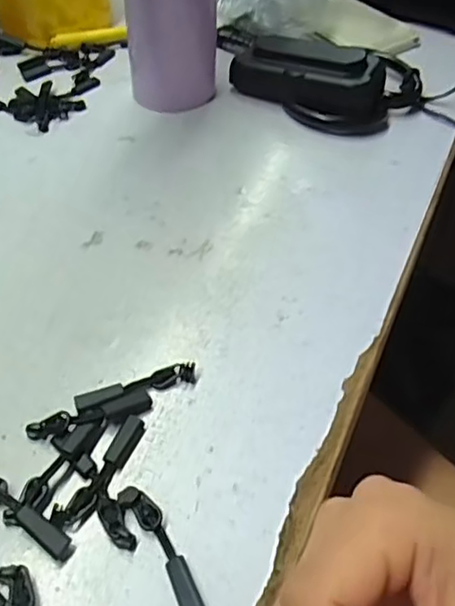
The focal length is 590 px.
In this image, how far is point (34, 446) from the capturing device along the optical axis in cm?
26.5

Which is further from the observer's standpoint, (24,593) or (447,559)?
(24,593)

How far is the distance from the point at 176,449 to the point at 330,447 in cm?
6.8

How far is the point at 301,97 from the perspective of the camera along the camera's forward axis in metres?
0.420

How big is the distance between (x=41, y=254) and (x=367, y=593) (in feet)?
0.821

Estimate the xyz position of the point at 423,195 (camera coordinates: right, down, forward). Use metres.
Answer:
(0.119, -0.067, 0.375)

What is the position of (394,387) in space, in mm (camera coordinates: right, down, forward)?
(187, 95, 705)

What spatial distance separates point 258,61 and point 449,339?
0.365m

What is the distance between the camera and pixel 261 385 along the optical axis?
289mm

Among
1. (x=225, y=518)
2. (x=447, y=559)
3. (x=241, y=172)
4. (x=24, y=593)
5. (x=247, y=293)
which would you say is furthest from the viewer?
(x=241, y=172)

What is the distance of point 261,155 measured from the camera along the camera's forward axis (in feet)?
1.309

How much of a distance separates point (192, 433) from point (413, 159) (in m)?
0.245

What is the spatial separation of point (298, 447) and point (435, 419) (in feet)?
1.634

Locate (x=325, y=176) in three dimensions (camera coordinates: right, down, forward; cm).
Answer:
(6.3, -8.2, 38.8)

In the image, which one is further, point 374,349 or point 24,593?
point 374,349

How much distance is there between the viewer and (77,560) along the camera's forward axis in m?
0.237

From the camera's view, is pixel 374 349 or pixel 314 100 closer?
pixel 374 349

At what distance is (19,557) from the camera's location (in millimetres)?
235

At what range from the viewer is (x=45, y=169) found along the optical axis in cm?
38.5

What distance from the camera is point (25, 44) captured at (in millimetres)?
477

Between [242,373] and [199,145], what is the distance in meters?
0.185

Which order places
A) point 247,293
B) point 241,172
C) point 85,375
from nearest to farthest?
point 85,375 < point 247,293 < point 241,172

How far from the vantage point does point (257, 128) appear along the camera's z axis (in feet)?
1.396
